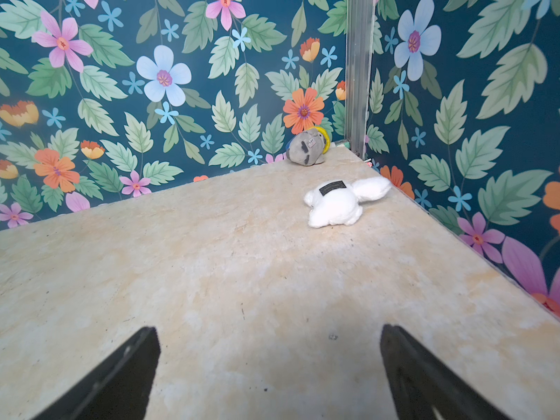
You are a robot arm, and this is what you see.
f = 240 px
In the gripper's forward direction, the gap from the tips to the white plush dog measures 8 in.
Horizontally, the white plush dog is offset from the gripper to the right.
